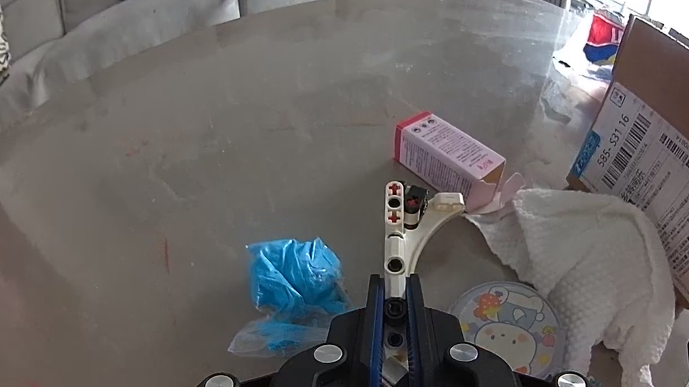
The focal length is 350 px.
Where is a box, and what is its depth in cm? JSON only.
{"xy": [453, 163], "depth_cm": 19.5}
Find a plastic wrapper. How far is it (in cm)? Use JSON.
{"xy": [296, 278], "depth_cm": 15.0}
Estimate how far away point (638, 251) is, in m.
0.148
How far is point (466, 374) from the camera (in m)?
0.071
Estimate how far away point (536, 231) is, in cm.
17.0
